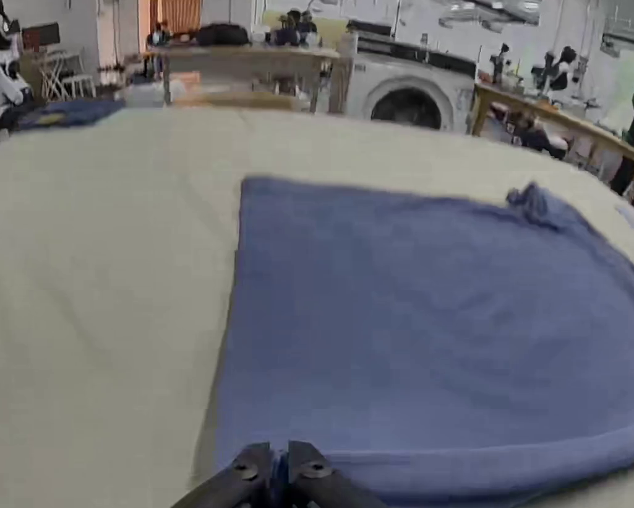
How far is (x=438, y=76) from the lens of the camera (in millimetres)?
1426

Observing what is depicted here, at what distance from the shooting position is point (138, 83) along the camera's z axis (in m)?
3.159

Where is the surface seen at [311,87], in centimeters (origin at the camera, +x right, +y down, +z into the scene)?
(-1.1, -87.8, 174.3)

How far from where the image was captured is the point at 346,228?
0.404 m

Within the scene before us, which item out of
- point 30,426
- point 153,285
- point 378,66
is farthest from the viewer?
point 378,66

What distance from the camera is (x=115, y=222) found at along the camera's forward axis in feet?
1.182

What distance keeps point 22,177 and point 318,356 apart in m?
0.573

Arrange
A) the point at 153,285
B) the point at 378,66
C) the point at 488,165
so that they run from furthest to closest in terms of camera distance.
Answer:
1. the point at 378,66
2. the point at 488,165
3. the point at 153,285

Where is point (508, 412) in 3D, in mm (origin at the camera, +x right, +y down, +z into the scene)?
(150, 115, 227)

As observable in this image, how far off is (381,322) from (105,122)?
827mm

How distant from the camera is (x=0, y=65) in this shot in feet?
6.865

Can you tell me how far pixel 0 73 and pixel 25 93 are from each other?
35.0 centimetres

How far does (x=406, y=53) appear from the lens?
1369mm

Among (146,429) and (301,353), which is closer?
(146,429)

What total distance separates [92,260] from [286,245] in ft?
0.651

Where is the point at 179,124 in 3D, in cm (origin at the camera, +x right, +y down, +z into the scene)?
(-31.2, -31.1, 75.1)

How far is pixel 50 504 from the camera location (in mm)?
123

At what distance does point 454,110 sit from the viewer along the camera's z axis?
5.028 feet

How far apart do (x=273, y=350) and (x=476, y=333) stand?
0.599 ft

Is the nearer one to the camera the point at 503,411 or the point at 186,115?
the point at 503,411

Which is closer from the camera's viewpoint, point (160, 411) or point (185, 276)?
point (160, 411)

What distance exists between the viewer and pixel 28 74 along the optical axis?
110.89 inches

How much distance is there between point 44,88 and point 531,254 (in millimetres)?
4853
